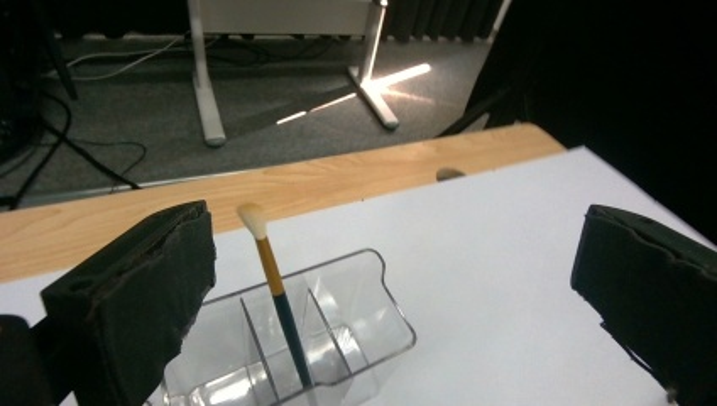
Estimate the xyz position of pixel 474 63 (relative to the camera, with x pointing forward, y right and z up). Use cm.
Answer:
(229.3, 72.6, 87.8)

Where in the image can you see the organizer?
(372, 330)

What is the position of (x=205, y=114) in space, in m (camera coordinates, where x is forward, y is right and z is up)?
(1.398, -0.585, 0.341)

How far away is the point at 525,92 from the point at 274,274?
1505 mm

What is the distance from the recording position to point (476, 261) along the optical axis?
1.219 ft

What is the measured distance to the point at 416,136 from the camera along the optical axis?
1628 mm

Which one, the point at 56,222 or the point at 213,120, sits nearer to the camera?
the point at 56,222

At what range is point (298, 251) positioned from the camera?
0.341 metres

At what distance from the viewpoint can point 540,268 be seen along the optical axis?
0.381 metres

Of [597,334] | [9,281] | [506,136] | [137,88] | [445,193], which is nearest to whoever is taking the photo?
[9,281]

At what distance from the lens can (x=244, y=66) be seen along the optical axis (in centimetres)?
177.8

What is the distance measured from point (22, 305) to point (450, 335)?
32.8 cm

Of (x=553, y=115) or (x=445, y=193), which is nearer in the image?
(x=445, y=193)

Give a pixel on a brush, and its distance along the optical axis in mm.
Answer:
(276, 279), 195 mm

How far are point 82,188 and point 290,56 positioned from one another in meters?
1.188

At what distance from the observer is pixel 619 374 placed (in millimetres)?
313

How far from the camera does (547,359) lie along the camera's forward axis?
1.019 ft

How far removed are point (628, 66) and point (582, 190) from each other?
0.882m

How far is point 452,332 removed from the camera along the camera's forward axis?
31.3 centimetres
